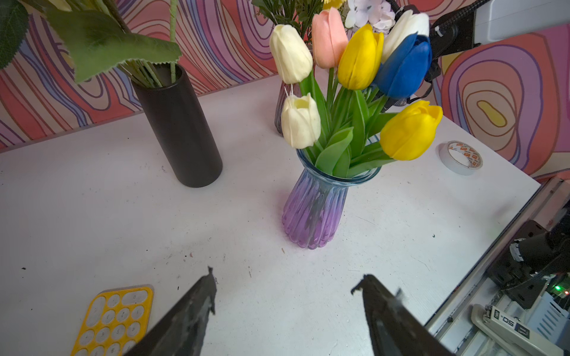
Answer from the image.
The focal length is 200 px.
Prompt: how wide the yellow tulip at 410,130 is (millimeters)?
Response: Around 31 millimeters

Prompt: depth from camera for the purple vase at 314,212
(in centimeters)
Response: Around 28.8 centimeters

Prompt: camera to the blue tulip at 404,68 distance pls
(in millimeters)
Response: Around 147 millimeters

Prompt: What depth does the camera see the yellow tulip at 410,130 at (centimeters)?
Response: Around 14.0 centimeters

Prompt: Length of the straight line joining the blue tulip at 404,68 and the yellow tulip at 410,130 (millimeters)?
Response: Around 45 millimeters

